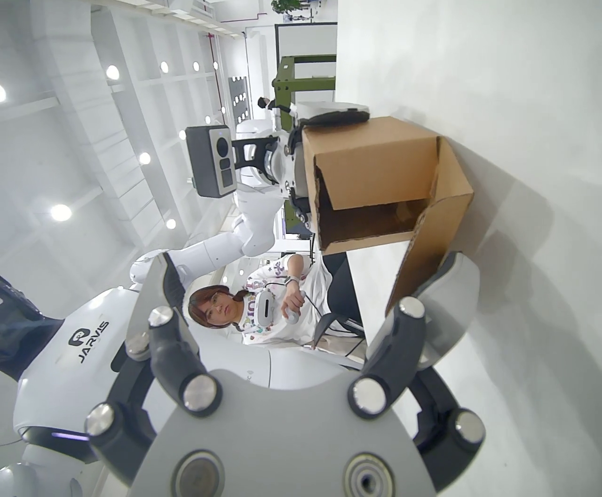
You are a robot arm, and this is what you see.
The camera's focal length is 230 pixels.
Q1. I wonder if the surface at (65, 89) is further away from the camera than the surface at (220, 44). True or false?
A1. false

Q2. Give the pixel coordinates of the carton.
A2. (376, 160)

